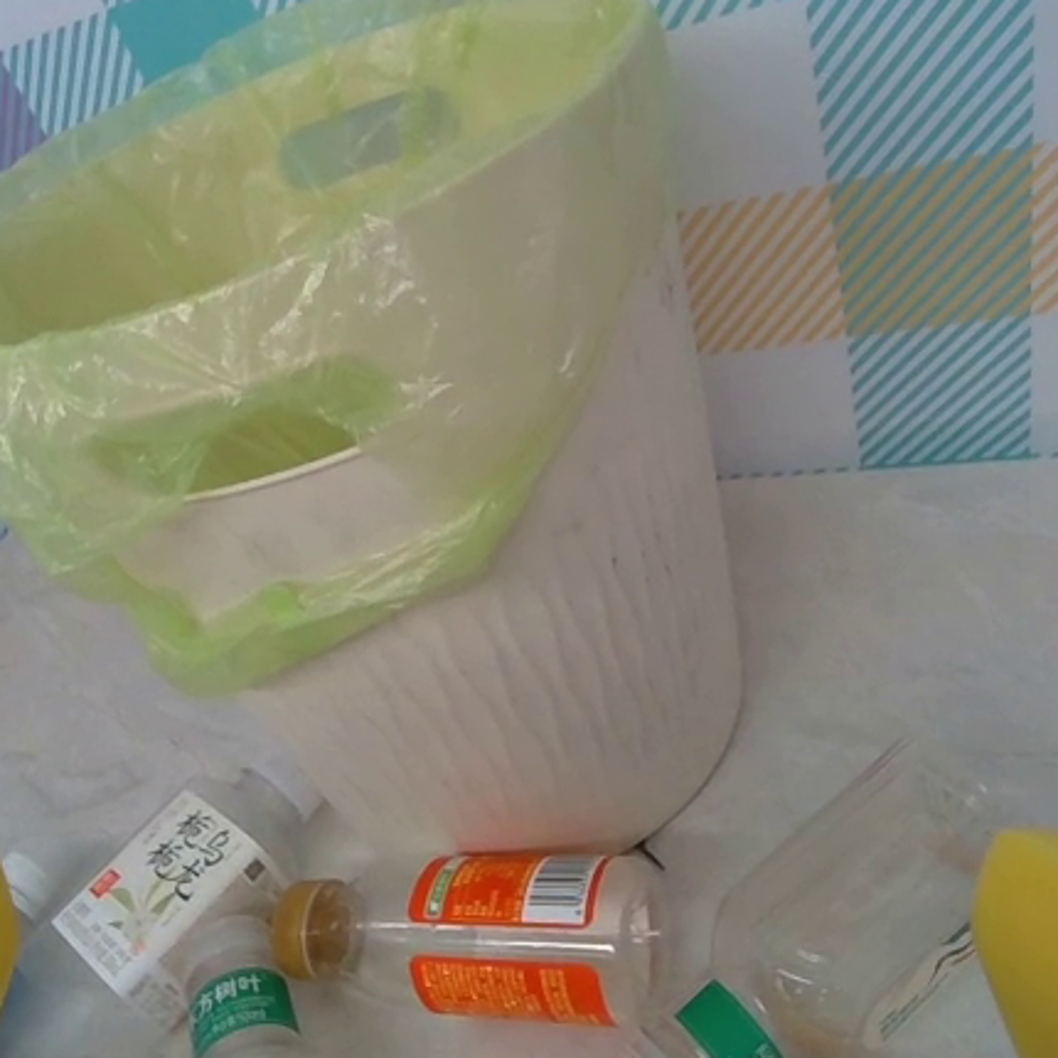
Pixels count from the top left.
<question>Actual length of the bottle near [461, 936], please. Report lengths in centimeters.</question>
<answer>15.7 cm.</answer>
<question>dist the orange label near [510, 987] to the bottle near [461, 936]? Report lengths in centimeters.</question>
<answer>2.5 cm.</answer>
